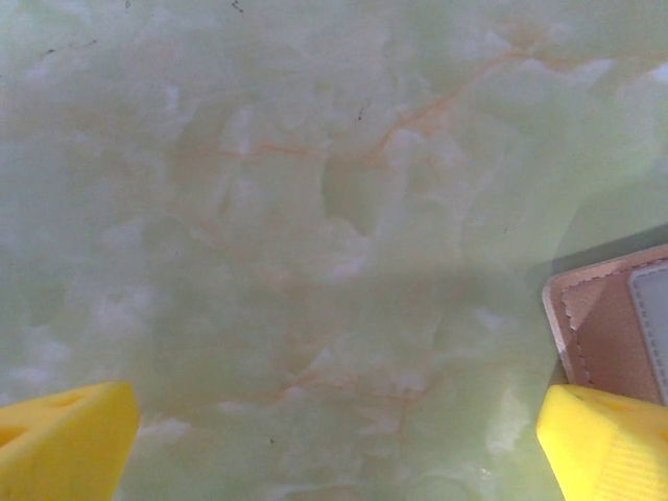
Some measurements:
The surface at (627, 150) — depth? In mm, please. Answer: 96 mm
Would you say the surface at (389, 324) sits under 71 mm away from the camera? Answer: no
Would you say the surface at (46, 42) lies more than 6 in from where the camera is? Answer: no
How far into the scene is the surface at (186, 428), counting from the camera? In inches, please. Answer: 3.9 in
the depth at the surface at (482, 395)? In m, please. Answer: 0.095 m
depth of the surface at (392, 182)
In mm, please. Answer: 99 mm
